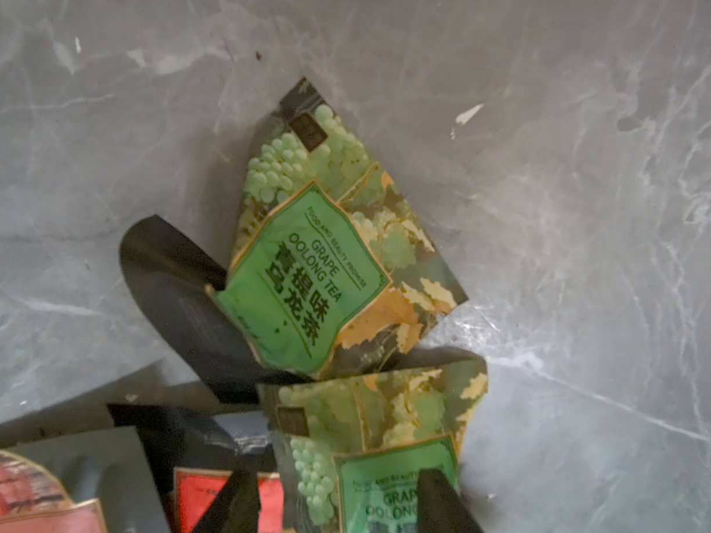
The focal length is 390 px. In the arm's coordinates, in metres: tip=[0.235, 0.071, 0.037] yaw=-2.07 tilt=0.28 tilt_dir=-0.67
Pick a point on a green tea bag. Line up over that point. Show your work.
Green tea bag: pixel (341, 287)
Spot straight below the gripper: (332, 455)
Offset right in the image ≈ 0.003 m
Offset up in the image ≈ 0.043 m
Image right, in the arm's axes = (cos(yaw), sin(yaw)) = (cos(-2.07), sin(-2.07)) = (-0.479, -0.878)
Image up, in the arm's axes = (-sin(yaw), cos(yaw)) = (0.878, -0.479)
Move = offset right × image right + offset up × image up = 0.003 × (-0.479, -0.878) + 0.043 × (0.878, -0.479) = (0.036, -0.023) m
Goal = tip + move = (0.235, 0.071) + (0.036, -0.023) = (0.271, 0.048) m
Distance to move = √(0.036² + (-0.023)²) = 0.043 m
Lined up before the move (within 0.02 m)? 0.043 ≥ 0.02, so no
